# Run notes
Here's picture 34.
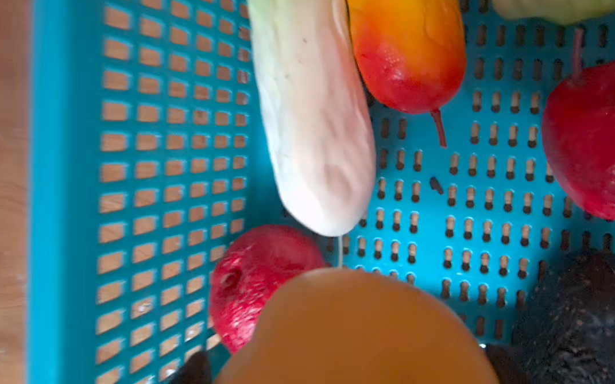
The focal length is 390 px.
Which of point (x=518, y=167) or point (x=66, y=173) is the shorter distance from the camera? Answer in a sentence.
That's point (x=66, y=173).

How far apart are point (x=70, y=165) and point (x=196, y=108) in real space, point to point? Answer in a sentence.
My estimate is 2.3 inches.

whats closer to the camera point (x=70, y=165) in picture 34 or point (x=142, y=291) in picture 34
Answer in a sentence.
Point (x=70, y=165) in picture 34 is closest.

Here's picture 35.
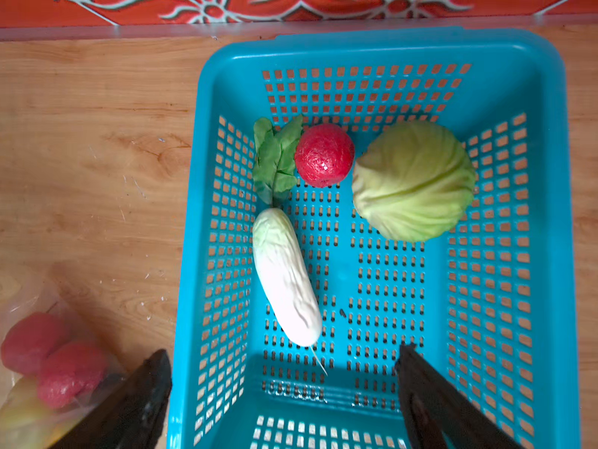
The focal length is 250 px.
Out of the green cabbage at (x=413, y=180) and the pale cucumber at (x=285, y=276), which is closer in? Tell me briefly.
The green cabbage, by the look of it.

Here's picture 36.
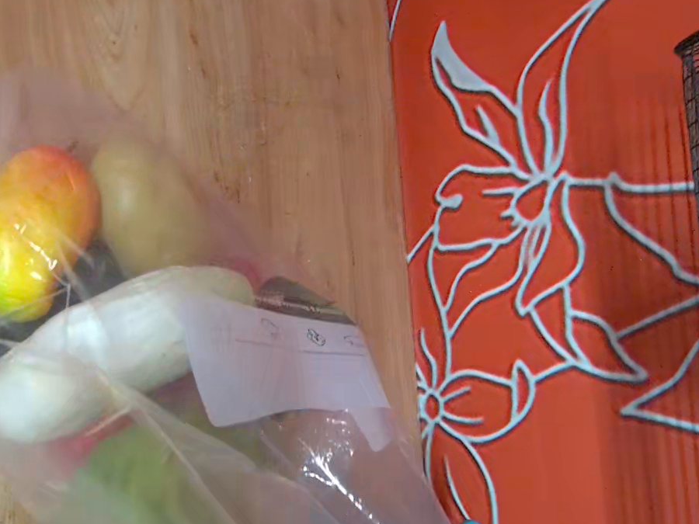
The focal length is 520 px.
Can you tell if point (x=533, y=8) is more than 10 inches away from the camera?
yes

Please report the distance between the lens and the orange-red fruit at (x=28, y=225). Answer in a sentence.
The camera is 8.8 inches from the orange-red fruit at (x=28, y=225).

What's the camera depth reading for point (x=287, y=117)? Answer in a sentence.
It's 18.4 inches away.

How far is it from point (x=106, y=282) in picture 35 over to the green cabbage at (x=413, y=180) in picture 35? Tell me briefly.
~14.4 inches

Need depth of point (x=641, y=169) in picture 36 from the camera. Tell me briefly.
About 19.6 inches from the camera.

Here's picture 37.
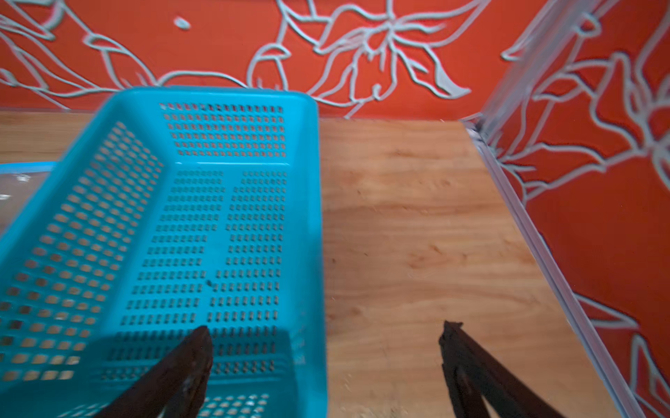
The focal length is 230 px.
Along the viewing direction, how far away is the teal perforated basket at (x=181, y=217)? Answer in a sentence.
The teal perforated basket at (x=181, y=217) sits about 12.9 inches away.

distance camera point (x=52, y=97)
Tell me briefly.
17.4 inches or so.

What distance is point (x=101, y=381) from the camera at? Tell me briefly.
8.9 inches or so.

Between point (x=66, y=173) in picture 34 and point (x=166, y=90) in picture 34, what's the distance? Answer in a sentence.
I get 1.9 inches.

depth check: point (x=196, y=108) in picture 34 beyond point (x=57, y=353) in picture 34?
yes

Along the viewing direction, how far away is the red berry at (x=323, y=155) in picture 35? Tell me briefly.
Roughly 9.3 inches.

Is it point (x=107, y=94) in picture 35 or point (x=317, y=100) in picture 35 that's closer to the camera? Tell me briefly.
Point (x=317, y=100) in picture 35, I think.

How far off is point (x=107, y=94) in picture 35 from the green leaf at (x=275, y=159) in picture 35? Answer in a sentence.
They're about 10.6 inches apart.

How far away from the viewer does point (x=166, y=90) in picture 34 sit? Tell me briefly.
Approximately 6.6 inches.

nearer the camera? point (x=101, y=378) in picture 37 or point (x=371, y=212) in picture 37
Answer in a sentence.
Point (x=101, y=378) in picture 37 is nearer the lens.

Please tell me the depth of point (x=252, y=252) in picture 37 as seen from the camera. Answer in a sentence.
I'd estimate 12.2 inches.

